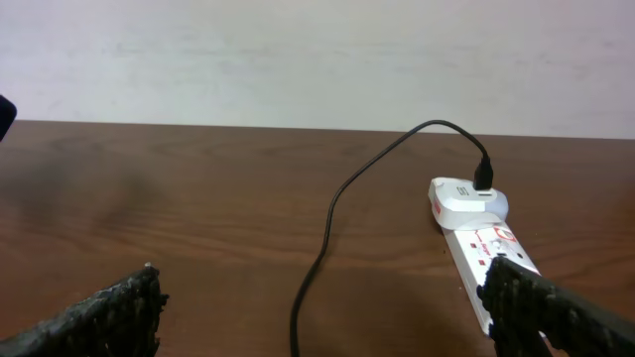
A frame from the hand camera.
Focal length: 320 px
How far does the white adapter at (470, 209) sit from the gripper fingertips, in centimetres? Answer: about 27cm
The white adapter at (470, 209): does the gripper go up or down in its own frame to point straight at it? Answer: down
